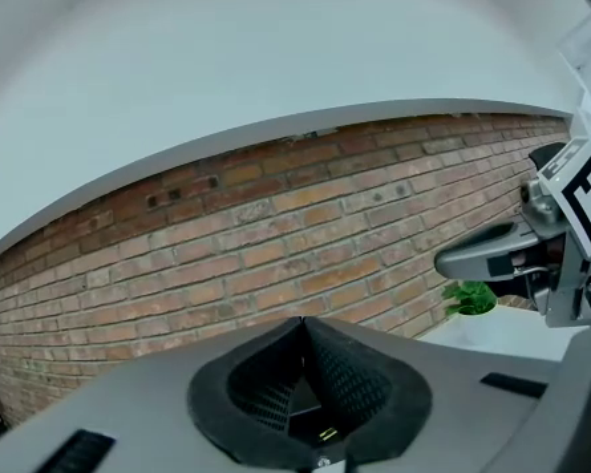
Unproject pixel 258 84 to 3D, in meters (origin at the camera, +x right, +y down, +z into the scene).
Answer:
(-0.097, -0.385, 0.427)

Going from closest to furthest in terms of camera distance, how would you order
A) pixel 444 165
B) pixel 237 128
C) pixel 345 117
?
1. pixel 237 128
2. pixel 345 117
3. pixel 444 165

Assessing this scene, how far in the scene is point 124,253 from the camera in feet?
1.654

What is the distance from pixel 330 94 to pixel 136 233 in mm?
671

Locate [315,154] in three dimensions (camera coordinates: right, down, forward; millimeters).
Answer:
(60, -245, 570)

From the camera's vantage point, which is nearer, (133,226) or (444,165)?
(133,226)

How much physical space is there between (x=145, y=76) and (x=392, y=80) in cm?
73.9

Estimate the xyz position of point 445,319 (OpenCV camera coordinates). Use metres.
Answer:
(0.490, 0.282, 0.549)

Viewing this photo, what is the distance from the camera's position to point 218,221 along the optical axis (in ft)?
1.748

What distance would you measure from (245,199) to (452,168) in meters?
0.747

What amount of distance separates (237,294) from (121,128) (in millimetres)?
546

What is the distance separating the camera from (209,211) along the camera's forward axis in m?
0.533

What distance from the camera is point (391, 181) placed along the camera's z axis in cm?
58.2

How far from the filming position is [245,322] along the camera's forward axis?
0.512 m

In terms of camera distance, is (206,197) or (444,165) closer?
(206,197)

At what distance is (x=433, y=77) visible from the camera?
0.479 m

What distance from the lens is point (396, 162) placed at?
590 mm

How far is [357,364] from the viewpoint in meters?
0.067

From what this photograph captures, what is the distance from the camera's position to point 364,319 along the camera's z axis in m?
0.534

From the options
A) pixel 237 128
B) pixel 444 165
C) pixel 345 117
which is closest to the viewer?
pixel 237 128

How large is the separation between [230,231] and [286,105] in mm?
356

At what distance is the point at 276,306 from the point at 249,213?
262 mm

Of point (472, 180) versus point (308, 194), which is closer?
point (308, 194)
